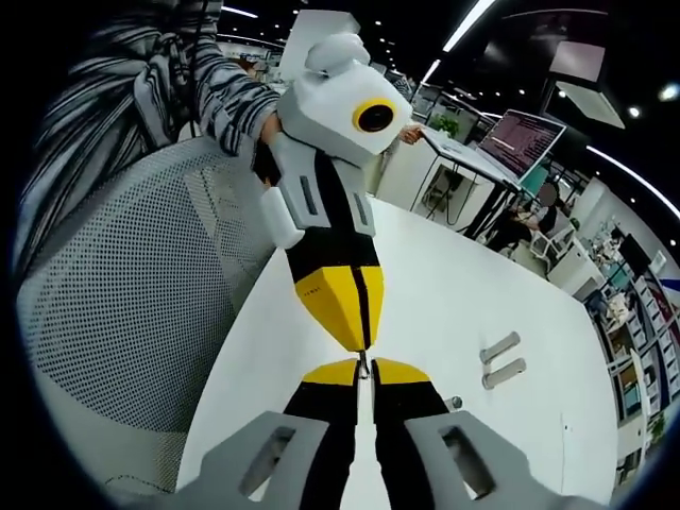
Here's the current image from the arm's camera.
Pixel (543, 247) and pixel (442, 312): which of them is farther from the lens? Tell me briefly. It would be pixel (543, 247).
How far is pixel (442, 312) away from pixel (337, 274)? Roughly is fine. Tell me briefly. 26 cm
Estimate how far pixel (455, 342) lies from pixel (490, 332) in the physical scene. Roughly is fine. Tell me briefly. About 9 cm.
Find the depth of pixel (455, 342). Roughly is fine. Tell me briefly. Close to 28 cm.
